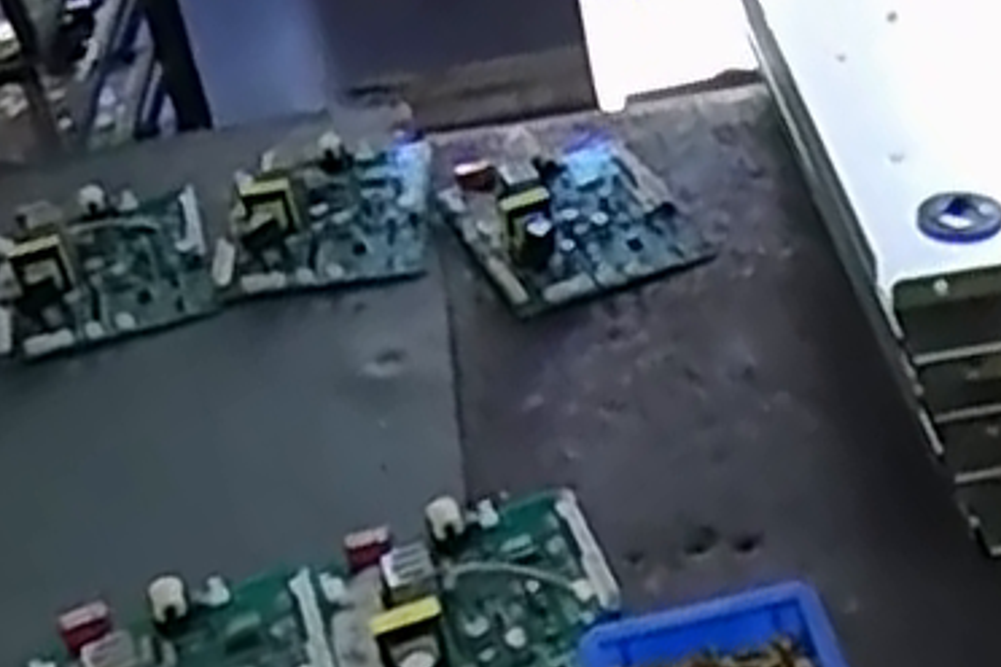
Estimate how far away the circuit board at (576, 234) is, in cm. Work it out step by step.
Edge pixels: (438, 192), (714, 253)
Real size ~ 17.3 cm
Size in pixels = sqrt((714 - 438)**2 + (253 - 192)**2) = 283 px
Focal length ~ 1620 px
Depth = focal length * real size / size in pixels = 1620 * 17.3 / 283 = 99.0 cm
